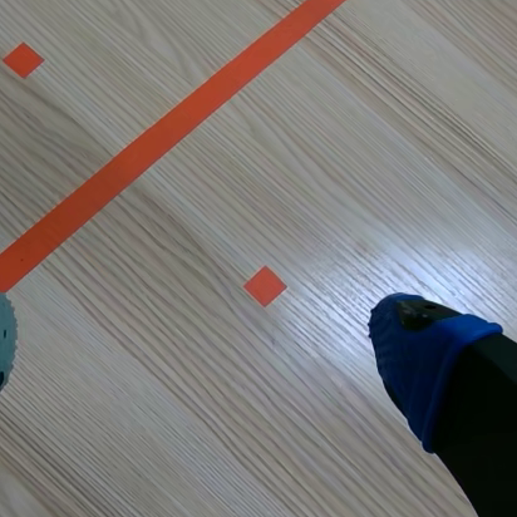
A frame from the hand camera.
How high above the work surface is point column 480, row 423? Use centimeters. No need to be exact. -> 21 centimeters
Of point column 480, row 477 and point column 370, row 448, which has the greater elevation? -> point column 480, row 477
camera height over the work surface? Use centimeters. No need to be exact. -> 29 centimeters
